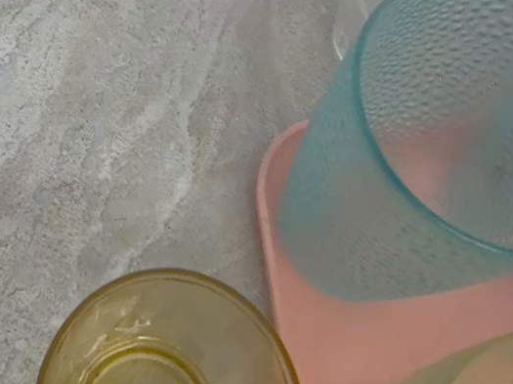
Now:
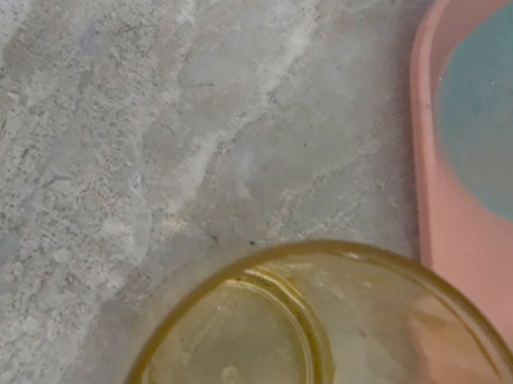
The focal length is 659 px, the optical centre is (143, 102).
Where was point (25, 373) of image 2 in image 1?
out of view
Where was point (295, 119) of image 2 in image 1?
[183, 239]
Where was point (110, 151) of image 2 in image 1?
[54, 269]
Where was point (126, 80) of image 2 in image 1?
[64, 219]
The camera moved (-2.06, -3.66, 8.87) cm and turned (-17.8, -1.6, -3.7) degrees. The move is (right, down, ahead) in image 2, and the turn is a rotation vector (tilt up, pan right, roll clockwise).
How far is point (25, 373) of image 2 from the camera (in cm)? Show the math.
Same point in image 1: out of view, so can't triangulate
Depth ≈ 17.6 cm
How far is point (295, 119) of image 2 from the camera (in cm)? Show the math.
Same point in image 1: (183, 239)
Lens distortion: small, but non-square pixels can throw off triangulation
Depth ≈ 19.1 cm
